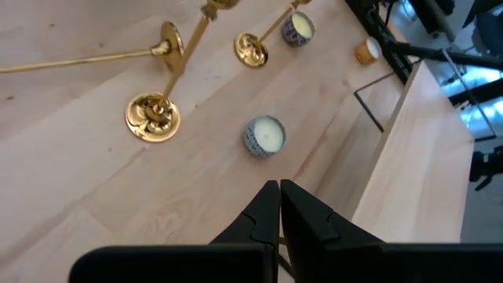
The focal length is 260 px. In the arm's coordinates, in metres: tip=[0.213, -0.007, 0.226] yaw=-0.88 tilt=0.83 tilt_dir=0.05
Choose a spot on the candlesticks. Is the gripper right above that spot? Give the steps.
Candlesticks: at (153, 118)
Spot straight below the gripper: (152, 207)
Gap right in the picture ≈ -0.012 m
Gap up in the picture ≈ 0.108 m
Picture right, in the arm's axes = (cos(yaw), sin(yaw)) = (cos(-0.88), sin(-0.88)) = (0.637, -0.771)
Picture up, in the arm's axes = (-sin(yaw), cos(yaw)) = (0.771, 0.637)
Move = gap right × picture right + gap up × picture up = -0.012 × (0.637, -0.771) + 0.108 × (0.771, 0.637) = (0.076, 0.078) m
New position = tip + move = (0.213, -0.007) + (0.076, 0.078) = (0.289, 0.071) m
Distance to move = √(0.076² + 0.078²) = 0.109 m
Lined up (within 0.02 m)? 0.109 ≥ 0.02, so no
